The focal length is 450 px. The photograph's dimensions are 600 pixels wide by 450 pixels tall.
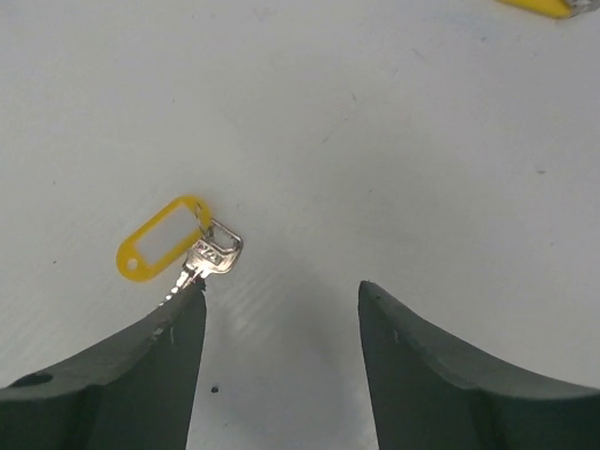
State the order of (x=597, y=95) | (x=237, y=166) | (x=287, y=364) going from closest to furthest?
(x=287, y=364), (x=237, y=166), (x=597, y=95)

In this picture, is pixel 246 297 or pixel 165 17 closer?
pixel 246 297

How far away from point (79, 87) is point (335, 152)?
13.1cm

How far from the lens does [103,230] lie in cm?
20.3

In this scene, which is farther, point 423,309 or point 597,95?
point 597,95

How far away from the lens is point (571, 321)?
0.204 metres

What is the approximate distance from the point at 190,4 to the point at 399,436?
0.228 meters

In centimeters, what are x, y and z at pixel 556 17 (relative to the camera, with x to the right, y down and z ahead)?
(13.7, -11.1, 24.8)

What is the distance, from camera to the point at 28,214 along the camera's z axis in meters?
0.203

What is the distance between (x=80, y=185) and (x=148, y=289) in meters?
0.060

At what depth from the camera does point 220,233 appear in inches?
8.10

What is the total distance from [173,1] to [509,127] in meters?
0.184

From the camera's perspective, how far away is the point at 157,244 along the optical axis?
202mm

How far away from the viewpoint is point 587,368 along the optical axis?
0.653 ft

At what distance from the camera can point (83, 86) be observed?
22.2cm

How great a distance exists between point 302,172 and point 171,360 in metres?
0.130

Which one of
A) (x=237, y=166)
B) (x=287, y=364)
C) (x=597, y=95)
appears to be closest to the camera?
(x=287, y=364)

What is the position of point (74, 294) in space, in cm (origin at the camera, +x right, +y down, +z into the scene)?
(-10.0, 3.1, 19.4)

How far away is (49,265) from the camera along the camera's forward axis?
197mm

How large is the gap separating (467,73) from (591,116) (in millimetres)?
66

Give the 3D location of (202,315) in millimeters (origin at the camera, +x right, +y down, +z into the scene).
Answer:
(-32, 29, 145)

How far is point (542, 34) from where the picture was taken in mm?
246
